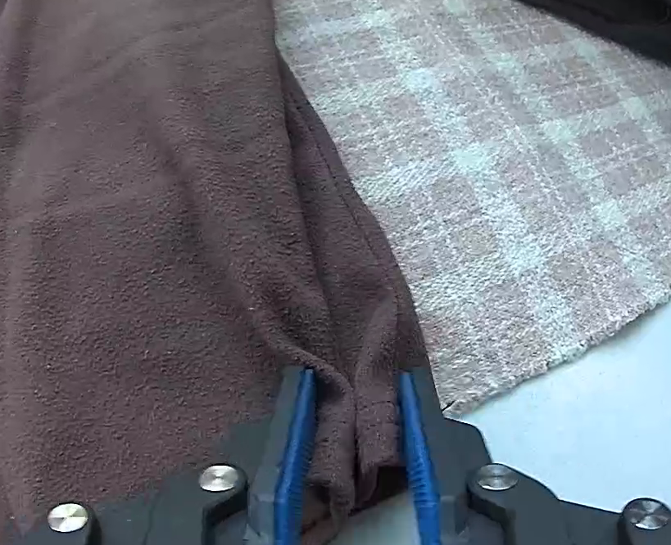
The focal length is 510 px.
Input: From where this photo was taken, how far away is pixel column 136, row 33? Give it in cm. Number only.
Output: 17.4
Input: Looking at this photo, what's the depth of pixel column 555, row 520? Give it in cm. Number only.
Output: 6.6
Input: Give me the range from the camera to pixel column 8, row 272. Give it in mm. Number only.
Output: 135
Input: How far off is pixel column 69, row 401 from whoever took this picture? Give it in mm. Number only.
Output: 122
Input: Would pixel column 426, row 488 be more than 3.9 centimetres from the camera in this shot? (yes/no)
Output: Yes.
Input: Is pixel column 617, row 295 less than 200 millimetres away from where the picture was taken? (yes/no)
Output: Yes.
